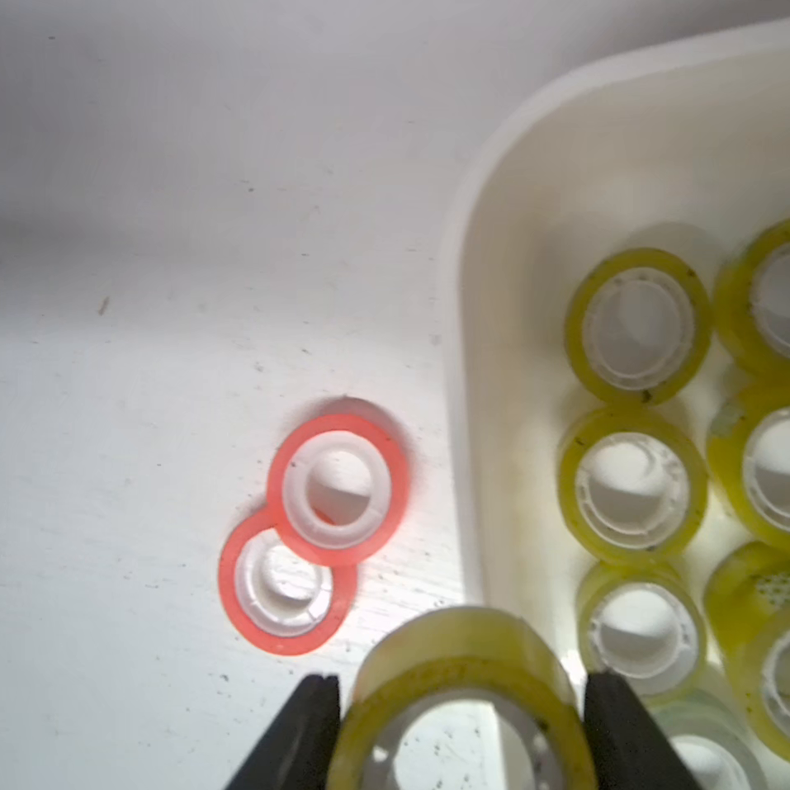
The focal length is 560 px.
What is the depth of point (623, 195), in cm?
19.4
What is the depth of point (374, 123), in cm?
20.5
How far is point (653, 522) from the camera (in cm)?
19.0
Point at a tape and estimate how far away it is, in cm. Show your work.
Pixel: (463, 652)
Endpoints: (337, 745), (587, 745)
Size in pixels = 587 - 337 = 250 px
Real size ≈ 3.3 cm
Depth = focal length * real size / size in pixels = 560 * 3.3 / 250 = 7.4 cm
